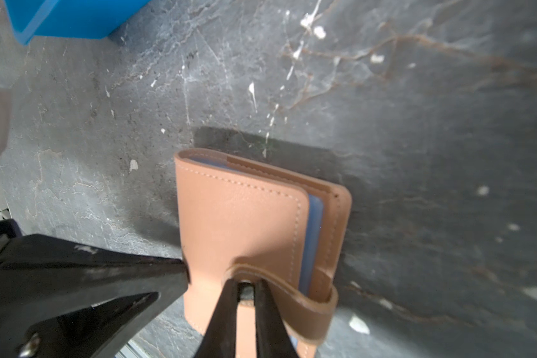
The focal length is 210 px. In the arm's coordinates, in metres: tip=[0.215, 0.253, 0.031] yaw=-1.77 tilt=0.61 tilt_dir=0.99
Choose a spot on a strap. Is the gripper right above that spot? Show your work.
Strap: at (315, 309)
Where the gripper would land: (245, 289)
Error right in the picture ≈ 0.029 m
Error up in the picture ≈ 0.002 m
Picture right, in the arm's axes = (cos(yaw), sin(yaw)) = (cos(-1.77), sin(-1.77)) = (-0.198, -0.980)
Picture up, in the arm's axes = (-sin(yaw), cos(yaw)) = (0.980, -0.198)
Move = error right × picture right + error up × picture up = 0.029 × (-0.198, -0.980) + 0.002 × (0.980, -0.198) = (-0.004, -0.029) m
New position = tip + move = (0.215, 0.253) + (-0.004, -0.029) = (0.211, 0.224) m
Length of the move = √((-0.004)² + (-0.029)²) = 0.029 m
Lined up (within 0.02 m)? 0.029 ≥ 0.02, so no
